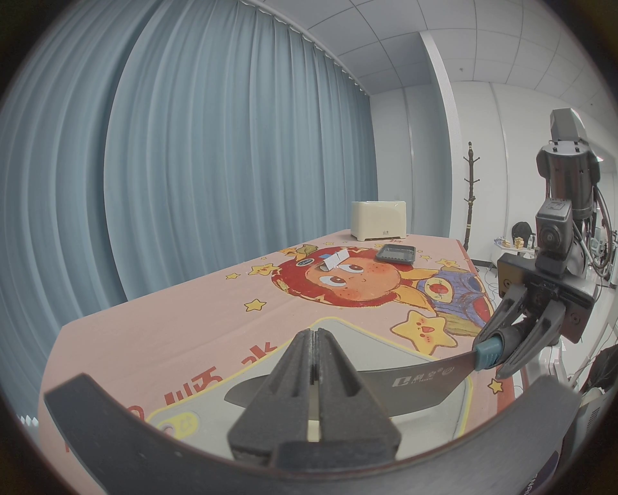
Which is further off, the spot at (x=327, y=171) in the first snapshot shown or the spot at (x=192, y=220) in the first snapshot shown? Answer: spot at (x=327, y=171) in the first snapshot shown
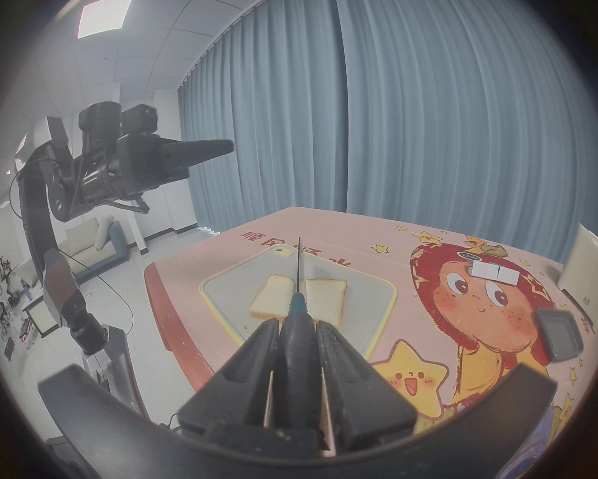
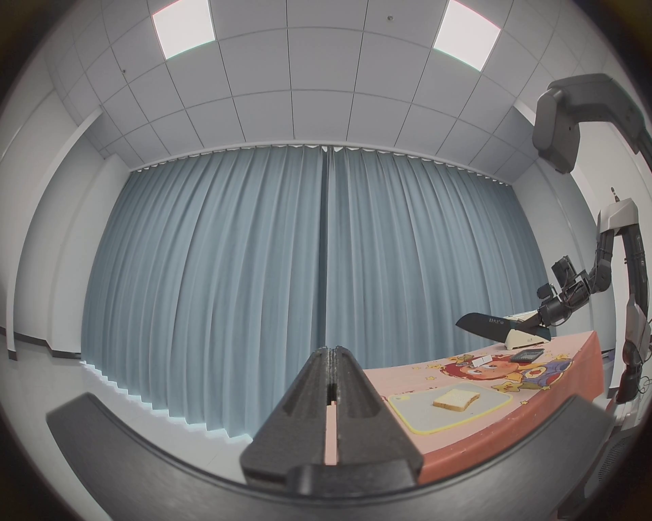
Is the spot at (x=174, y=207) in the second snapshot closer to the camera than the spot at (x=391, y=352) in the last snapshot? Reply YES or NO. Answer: NO.
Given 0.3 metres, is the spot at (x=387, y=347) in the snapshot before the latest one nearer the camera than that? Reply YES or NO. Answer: YES.
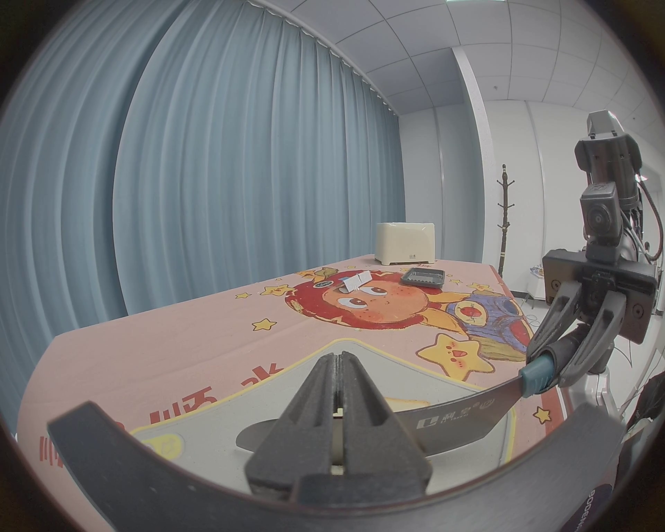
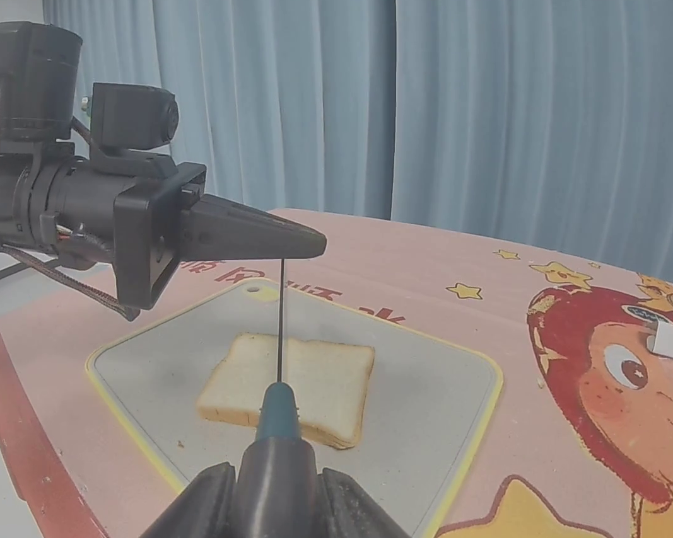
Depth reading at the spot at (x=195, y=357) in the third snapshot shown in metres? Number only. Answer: 1.052
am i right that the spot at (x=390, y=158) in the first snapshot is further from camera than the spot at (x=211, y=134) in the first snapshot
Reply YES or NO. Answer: YES.
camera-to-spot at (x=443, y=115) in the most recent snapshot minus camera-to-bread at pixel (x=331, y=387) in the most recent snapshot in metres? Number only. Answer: 0.757
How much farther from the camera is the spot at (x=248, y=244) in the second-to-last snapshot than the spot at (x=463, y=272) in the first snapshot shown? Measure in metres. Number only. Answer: 0.626
